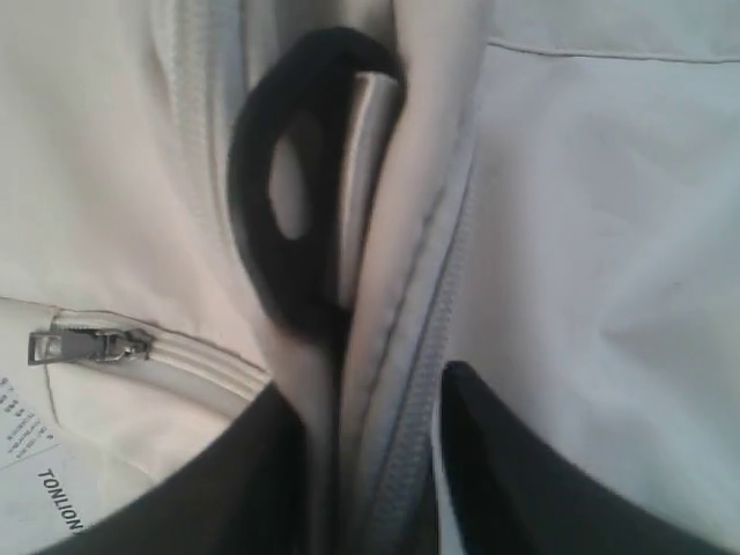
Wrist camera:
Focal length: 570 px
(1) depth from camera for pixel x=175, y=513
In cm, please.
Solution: 6.8 centimeters
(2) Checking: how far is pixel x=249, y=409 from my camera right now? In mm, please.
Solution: 103 millimeters
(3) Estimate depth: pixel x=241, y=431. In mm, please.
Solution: 96 millimeters
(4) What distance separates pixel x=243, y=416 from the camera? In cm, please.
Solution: 10.0 centimeters
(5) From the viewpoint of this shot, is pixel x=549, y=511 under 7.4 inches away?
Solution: yep
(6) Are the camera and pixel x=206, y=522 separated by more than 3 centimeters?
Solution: yep
